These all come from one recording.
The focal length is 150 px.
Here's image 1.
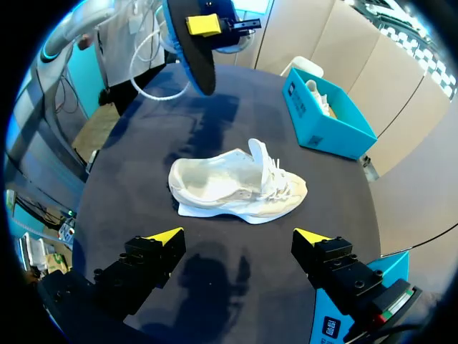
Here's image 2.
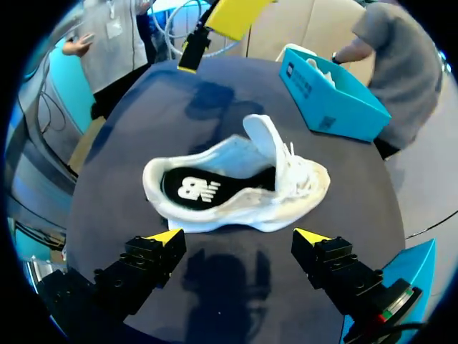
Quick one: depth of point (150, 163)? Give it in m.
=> 0.141 m
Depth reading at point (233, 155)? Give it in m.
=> 0.201 m
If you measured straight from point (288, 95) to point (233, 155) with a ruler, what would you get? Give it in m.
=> 0.384 m
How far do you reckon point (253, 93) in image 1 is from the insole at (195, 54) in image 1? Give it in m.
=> 0.532 m
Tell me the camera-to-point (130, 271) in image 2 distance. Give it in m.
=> 0.045 m
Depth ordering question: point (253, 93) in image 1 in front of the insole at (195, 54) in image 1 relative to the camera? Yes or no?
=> no
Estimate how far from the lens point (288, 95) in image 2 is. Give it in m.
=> 0.440 m
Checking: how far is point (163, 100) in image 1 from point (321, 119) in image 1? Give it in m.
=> 0.535 m
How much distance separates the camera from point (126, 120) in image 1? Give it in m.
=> 0.392 m
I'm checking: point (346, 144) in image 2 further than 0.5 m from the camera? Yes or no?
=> no
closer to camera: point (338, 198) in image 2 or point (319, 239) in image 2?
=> point (319, 239) in image 2
